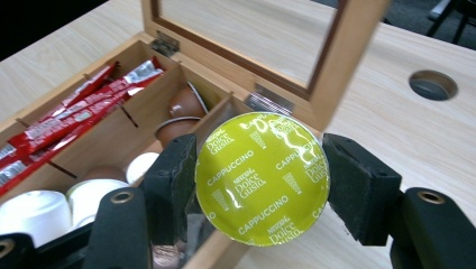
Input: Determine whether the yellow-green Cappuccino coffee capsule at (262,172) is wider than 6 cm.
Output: Nope
